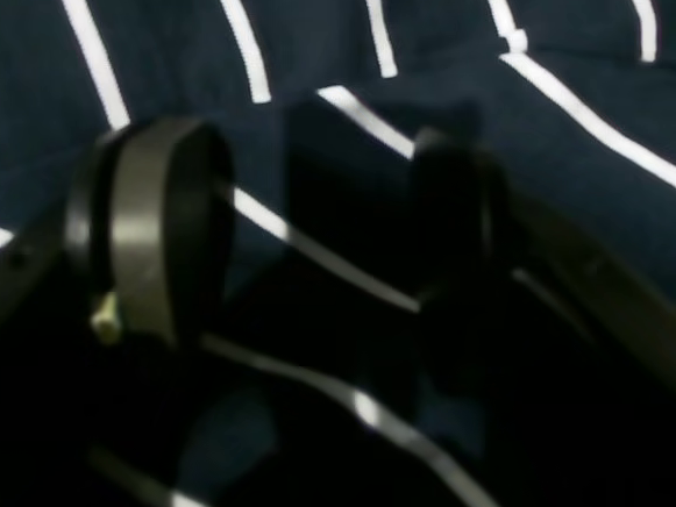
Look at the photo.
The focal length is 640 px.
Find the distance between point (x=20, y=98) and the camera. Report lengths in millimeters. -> 122
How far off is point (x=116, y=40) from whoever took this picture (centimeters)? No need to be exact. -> 13
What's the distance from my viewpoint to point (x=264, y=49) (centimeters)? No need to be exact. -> 13
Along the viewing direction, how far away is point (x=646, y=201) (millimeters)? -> 127
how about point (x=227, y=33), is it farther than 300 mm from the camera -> No.
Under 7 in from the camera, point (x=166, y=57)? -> Yes.
